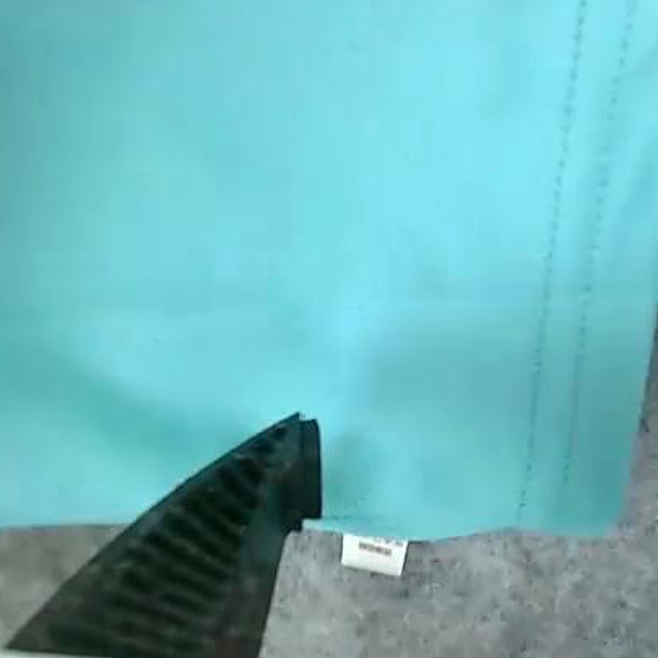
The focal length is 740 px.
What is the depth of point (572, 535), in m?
0.166
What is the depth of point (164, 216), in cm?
14.5
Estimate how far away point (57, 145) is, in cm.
14.2
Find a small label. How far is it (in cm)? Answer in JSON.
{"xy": [374, 553], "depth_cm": 16.7}
